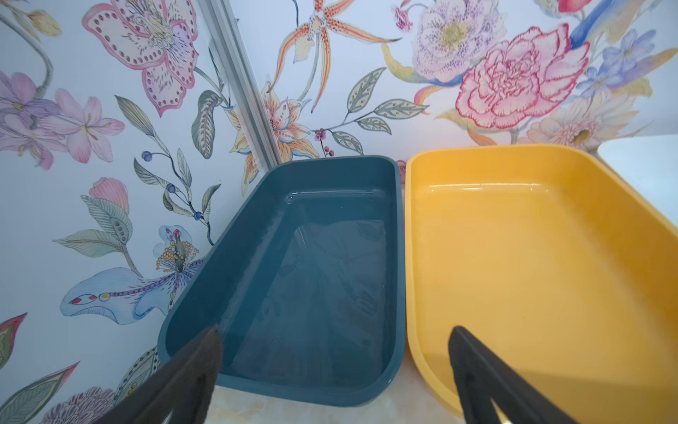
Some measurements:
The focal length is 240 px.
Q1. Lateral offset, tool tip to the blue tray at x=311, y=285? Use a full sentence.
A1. The left-right offset of the blue tray at x=311, y=285 with respect to the end effector is 3.5 cm left.

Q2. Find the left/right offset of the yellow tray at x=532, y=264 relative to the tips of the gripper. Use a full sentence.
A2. The side-to-side move that centers the gripper on the yellow tray at x=532, y=264 is 24.4 cm right.

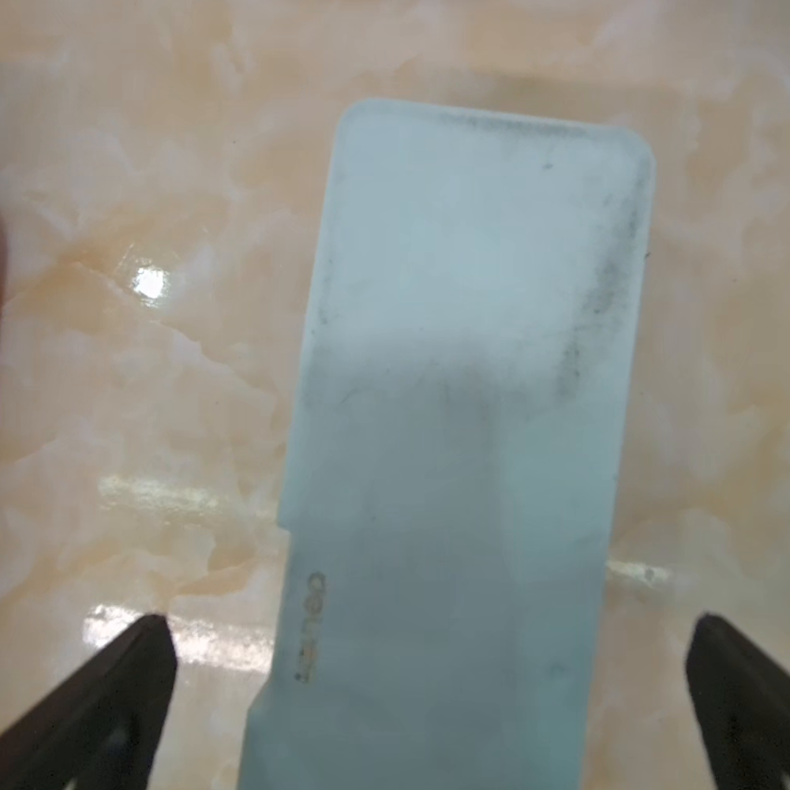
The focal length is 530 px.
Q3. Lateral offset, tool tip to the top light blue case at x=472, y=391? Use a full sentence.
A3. The left-right offset of the top light blue case at x=472, y=391 with respect to the end effector is 0.6 cm right.

